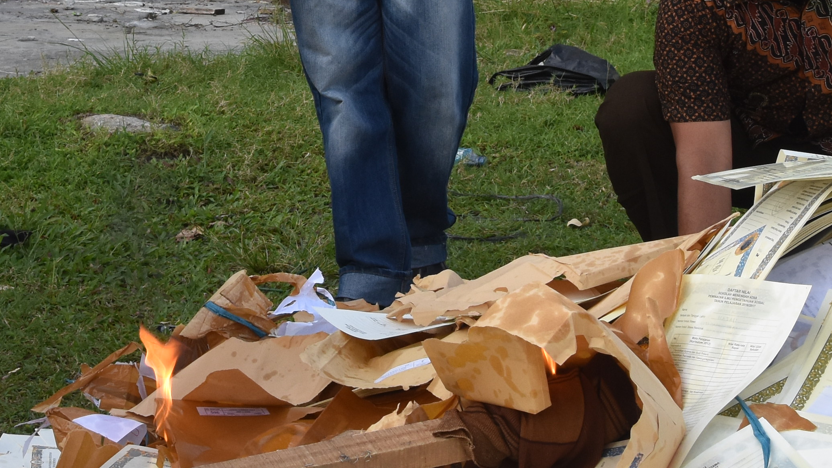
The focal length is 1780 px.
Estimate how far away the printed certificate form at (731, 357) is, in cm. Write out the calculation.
Edge pixels: (766, 280), (684, 456)
Physical span ≈ 27.5 cm
Span in the image = sqrt((766 - 684)^2 + (456 - 280)^2) = 194 px
Distance from the camera = focal length * physical span / span in the image = 1780 * 27.5 / 194 = 252.3 cm
